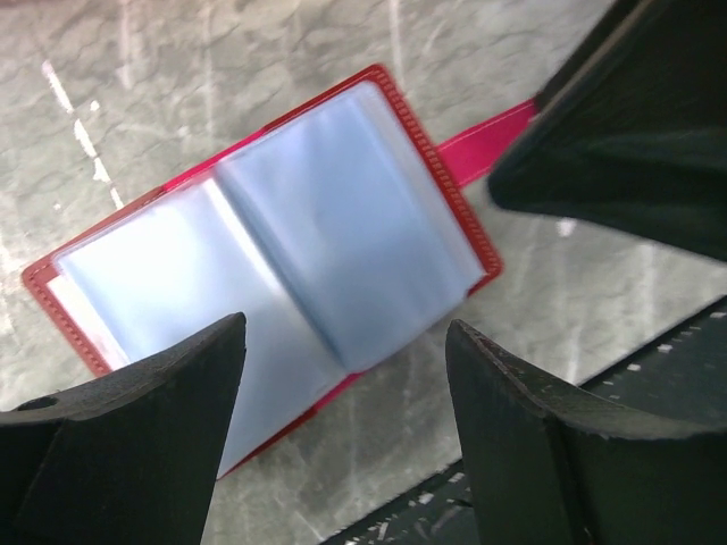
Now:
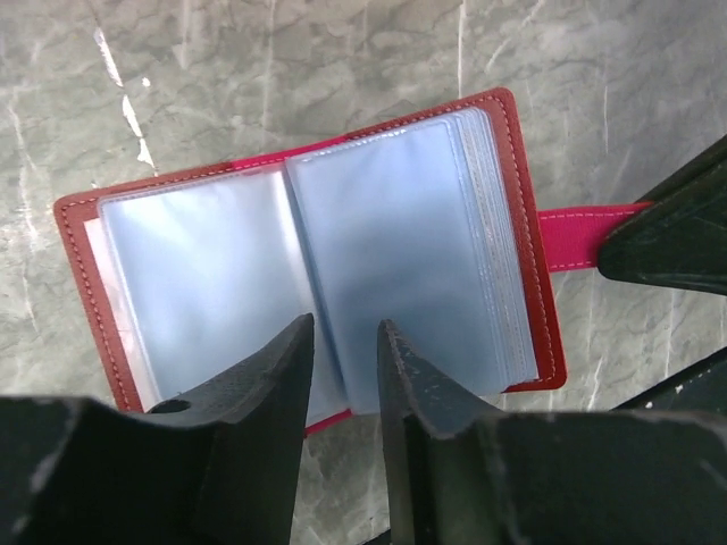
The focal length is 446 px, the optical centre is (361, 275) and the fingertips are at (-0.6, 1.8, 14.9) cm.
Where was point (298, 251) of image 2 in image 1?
[251, 245]
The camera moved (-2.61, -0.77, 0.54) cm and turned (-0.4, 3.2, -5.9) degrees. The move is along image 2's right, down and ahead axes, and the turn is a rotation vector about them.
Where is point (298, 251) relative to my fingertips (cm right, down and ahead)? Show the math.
Same point in image 1: (251, 245)
Lens distortion: small
Corrected for the turn = (251, 245) rotated by (0.4, -3.2, 5.9) degrees = (228, 229)
Disparity in x = 228 − 298 = -70 px
Pixels from centre = 228 − 361 = -133 px
Depth = (focal length × move right − pixels from centre × move ahead) / disparity = (446 × (-2.61) − (-133) × 0.54) / (-70) = (-1164.06 − (-71.82)) / (-70) = -1092.24 / (-70) = 15.6 cm
Right of the camera = (x − centre x) × depth / focal length = (298 − 361) × 15.6 / 446 = -2.2 cm
Down from the camera = (y − centre y) × depth / focal length = (251 − 275) × 15.6 / 446 = -0.8 cm
From the fingertips = (right, down, depth) − fingertips = (-2.2, -0.8, 15.6) − (-0.6, 1.8, 14.9) = (-1.6, -2.6, 0.7) cm
Between the fingers? no
